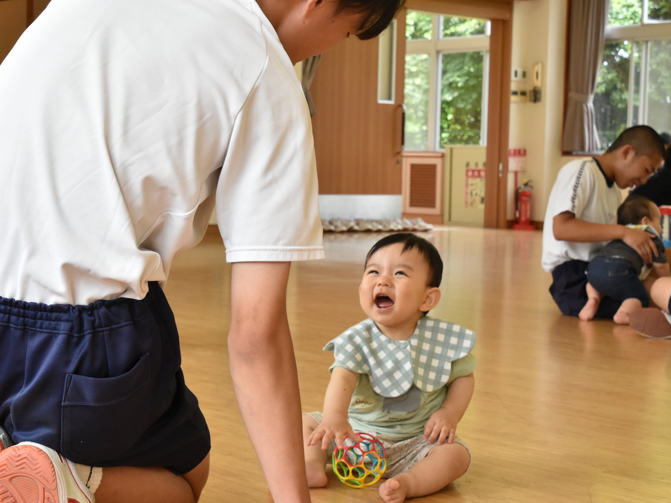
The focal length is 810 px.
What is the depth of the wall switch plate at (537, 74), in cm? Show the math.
Edge pixels: (537, 62), (536, 87)
Physical size ≈ 27.2 cm
Size in the image = √((537 − 536)² + (87 − 62)²) = 25 px
Depth = focal length × physical size ÷ size in the image = 810 × 27.2 ÷ 25 = 881.3 cm
